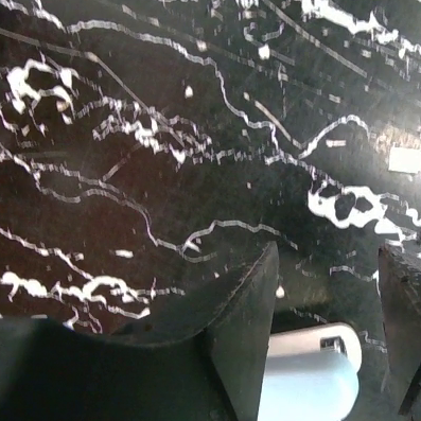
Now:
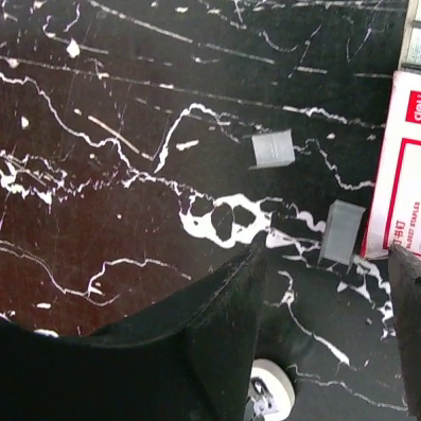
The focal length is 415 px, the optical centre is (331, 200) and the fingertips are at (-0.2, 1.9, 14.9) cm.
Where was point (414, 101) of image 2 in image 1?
out of view
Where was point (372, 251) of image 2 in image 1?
out of view
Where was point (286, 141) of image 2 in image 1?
[416, 157]
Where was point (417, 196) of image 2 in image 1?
out of view
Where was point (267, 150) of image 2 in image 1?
[399, 160]
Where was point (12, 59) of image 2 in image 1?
[202, 43]
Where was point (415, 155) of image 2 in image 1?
out of view
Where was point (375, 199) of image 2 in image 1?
out of view
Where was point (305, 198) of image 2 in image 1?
[416, 200]
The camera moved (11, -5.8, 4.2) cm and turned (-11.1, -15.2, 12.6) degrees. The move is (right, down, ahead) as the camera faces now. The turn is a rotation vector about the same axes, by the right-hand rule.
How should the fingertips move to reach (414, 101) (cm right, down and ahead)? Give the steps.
In image 1: out of view, so can't triangulate
Depth ≈ 13.2 cm
Right of the camera = (x - centre x) * depth / focal length = (414 - 331) * 13.2 / 415 = 2.6 cm
Down from the camera = (y - centre y) * depth / focal length = (101 - 200) * 13.2 / 415 = -3.1 cm
Offset = (right, down, depth) - fingertips = (2.6, -3.1, 13.2) - (-0.2, 1.9, 14.9) = (2.8, -5.0, -1.7) cm
Would closing now pinch that exact spot? no
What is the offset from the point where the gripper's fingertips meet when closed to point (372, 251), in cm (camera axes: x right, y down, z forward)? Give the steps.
In image 1: out of view, so can't triangulate
Depth ≈ 15.5 cm
Right of the camera = (x - centre x) * depth / focal length = (372 - 331) * 15.5 / 415 = 1.5 cm
Down from the camera = (y - centre y) * depth / focal length = (251 - 200) * 15.5 / 415 = 1.9 cm
Offset = (right, down, depth) - fingertips = (1.5, 1.9, 15.5) - (-0.2, 1.9, 14.9) = (1.7, 0.0, 0.6) cm
Would closing now pinch that exact spot? yes
